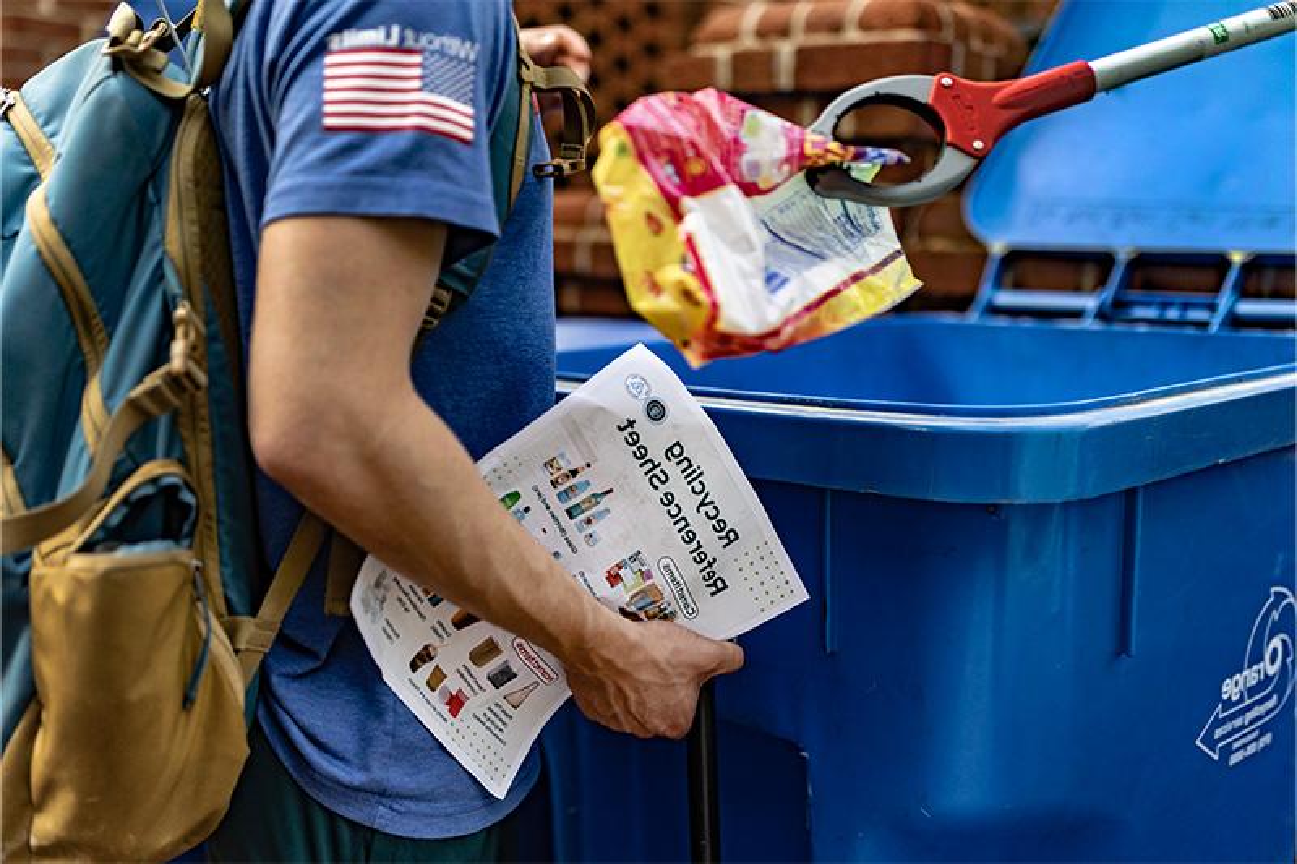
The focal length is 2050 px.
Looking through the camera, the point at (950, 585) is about 1.45 m away.
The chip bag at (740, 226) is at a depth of 1.29 m.
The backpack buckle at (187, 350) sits 1.25 m from the camera.
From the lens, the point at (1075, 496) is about 1.42 m away.
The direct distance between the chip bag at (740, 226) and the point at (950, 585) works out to 0.33 m.
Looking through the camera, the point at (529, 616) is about 1.30 m away.
